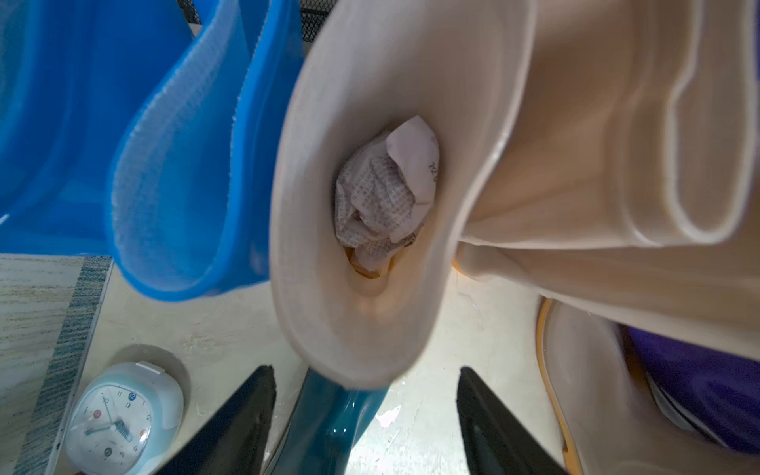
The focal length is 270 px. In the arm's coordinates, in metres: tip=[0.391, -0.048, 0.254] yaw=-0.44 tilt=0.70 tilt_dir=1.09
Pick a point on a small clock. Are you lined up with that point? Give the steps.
Small clock: pixel (125, 421)
Going straight down, the gripper lands at: (360, 322)
Error right in the image ≈ -0.242 m
Error up in the image ≈ -0.089 m
Image right, in the arm's axes = (cos(yaw), sin(yaw)) = (cos(-0.44), sin(-0.44)) = (0.905, -0.426)
Image up, in the arm's axes = (-sin(yaw), cos(yaw)) = (0.426, 0.905)
Move = error right × image right + error up × image up = -0.242 × (0.905, -0.426) + (-0.089) × (0.426, 0.905) = (-0.257, 0.023) m
Goal = tip + move = (0.391, -0.048) + (-0.257, 0.023) = (0.134, -0.025) m
Distance to move = √((-0.257)² + 0.023²) = 0.258 m
Lined up (within 0.02 m)? 0.258 ≥ 0.02, so no
